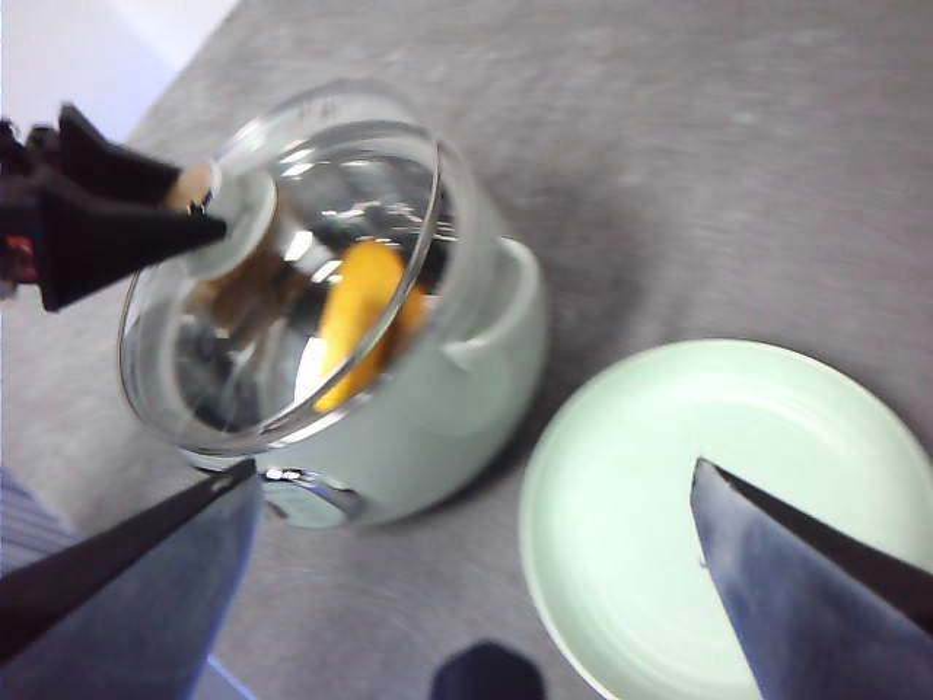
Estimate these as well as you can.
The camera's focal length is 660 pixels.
**Question:** If the lid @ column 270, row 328 were nudged toward the picture's centre line, which way would it travel, right or left?
**Answer:** right

**Question:** If the lid were slid straight up to the top edge of the photo, would it still be in the left half?
**Answer:** yes

